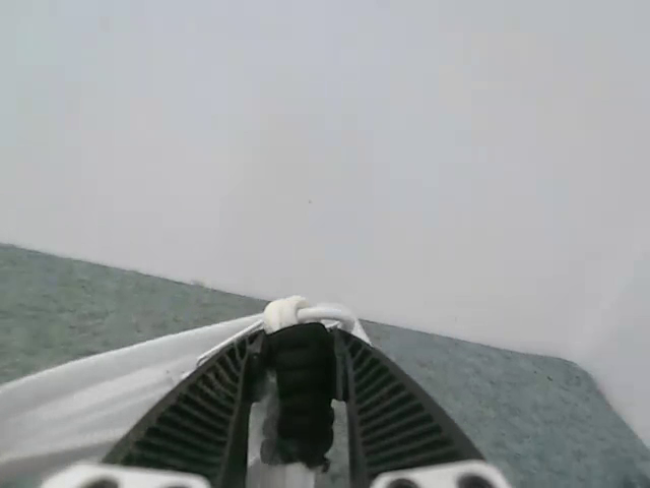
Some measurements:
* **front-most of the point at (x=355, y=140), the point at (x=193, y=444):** the point at (x=193, y=444)
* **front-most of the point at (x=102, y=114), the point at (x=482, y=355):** the point at (x=102, y=114)
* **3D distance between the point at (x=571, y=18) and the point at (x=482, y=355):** 38.1 cm
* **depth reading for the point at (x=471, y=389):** 49.4 cm
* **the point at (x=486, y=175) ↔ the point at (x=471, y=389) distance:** 23.8 cm
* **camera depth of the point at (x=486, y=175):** 52.1 cm
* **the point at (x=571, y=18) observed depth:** 46.0 cm
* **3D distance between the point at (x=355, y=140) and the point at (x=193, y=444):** 44.0 cm
